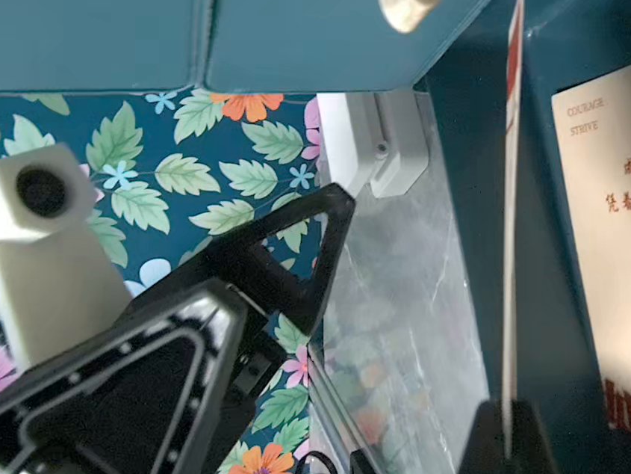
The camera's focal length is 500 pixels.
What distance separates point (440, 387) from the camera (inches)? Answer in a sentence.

The camera sees point (440, 387) at a depth of 15.0 inches.

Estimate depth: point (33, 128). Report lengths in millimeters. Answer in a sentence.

Seen from the camera, point (33, 128) lies at a depth of 684 millimeters.

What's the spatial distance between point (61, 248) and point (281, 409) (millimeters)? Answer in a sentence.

The direct distance between point (61, 248) and point (281, 409) works out to 623 millimeters.

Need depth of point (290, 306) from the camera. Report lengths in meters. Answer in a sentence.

Along the camera's viewing axis, point (290, 306) is 0.281 meters out.

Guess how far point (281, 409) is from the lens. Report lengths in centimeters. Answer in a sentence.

Relative to the camera, point (281, 409) sits at a depth of 83.4 centimeters.

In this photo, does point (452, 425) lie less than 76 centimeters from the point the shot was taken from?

yes

